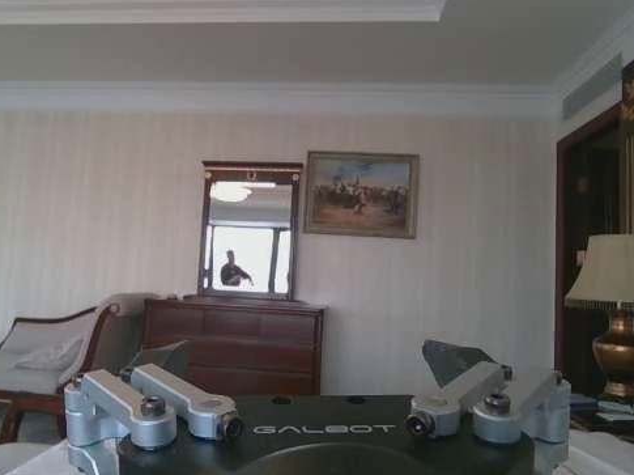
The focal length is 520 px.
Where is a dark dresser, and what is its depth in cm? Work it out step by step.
Pixel: (233, 344)
Opposite edges: (141, 342), (320, 352)
Span in the image = sqrt((320 - 141)^2 + (352 - 342)^2) = 179 px
Real span: about 115.4 cm
Depth = focal length * real span / span in the image = 520 * 115.4 / 179 = 335.2 cm
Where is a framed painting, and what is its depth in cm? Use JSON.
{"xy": [360, 193], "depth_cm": 374.9}
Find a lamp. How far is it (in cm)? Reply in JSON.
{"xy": [624, 305], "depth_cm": 220.3}
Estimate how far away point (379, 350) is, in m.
3.63
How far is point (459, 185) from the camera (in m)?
3.67
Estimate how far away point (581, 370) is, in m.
3.31
